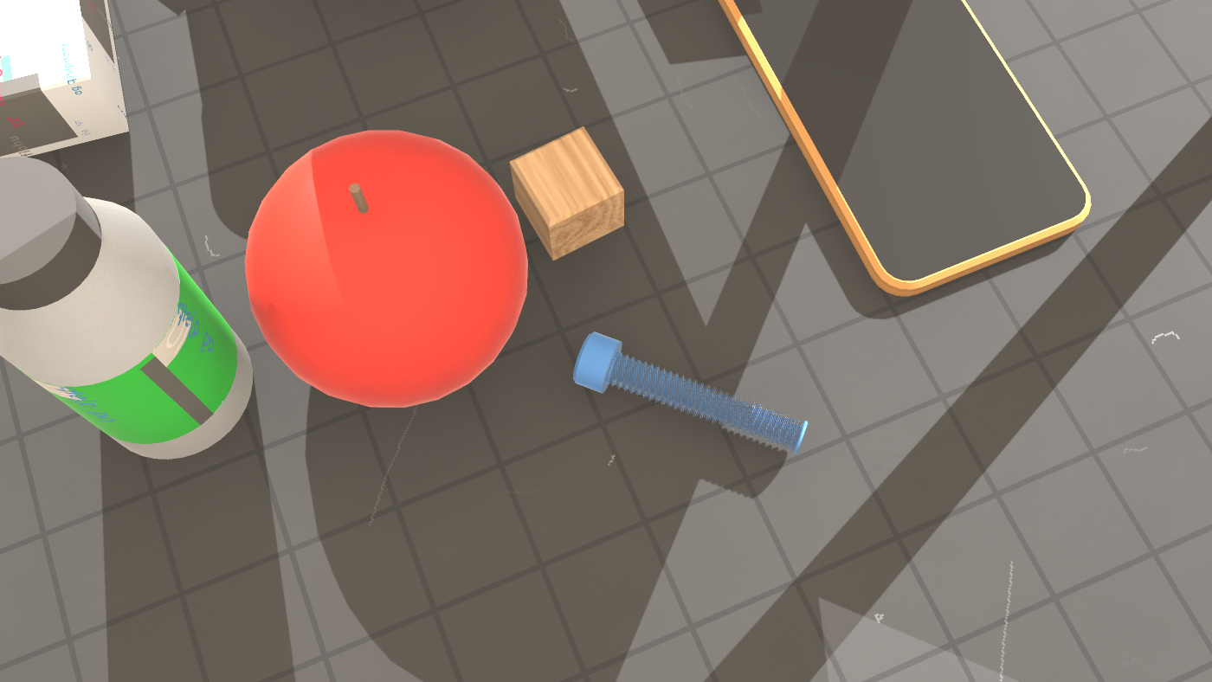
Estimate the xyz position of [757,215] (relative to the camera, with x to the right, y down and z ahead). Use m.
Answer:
(0.046, -0.038, 0.358)

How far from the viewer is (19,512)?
0.327 metres

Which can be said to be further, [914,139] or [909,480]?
[914,139]

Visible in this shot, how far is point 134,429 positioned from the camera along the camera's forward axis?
306mm

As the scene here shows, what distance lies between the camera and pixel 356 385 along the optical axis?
295mm

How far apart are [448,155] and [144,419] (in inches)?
4.04

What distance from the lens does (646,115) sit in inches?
14.63

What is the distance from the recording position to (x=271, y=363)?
0.342 m

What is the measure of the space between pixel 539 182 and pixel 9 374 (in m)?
0.164

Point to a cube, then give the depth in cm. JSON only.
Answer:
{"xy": [568, 193], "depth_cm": 33.4}

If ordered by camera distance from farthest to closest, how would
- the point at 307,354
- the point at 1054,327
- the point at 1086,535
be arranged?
1. the point at 1054,327
2. the point at 1086,535
3. the point at 307,354

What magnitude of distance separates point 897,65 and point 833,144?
3.6cm

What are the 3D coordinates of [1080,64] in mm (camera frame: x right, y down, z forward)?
(151, -88, 377)

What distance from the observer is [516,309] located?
308 mm

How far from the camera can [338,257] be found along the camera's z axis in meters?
0.281

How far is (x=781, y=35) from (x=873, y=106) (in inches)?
1.48

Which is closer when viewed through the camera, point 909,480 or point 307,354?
point 307,354

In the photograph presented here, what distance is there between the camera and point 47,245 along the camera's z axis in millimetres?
243
